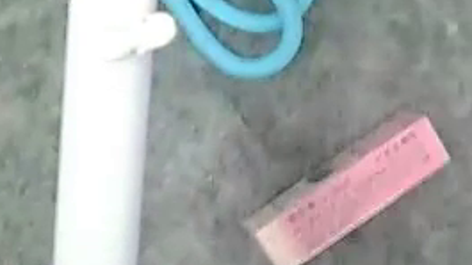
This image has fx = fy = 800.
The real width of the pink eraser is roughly 0.019 meters.
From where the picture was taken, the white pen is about 0.113 meters away.
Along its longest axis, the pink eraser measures 0.059 meters.
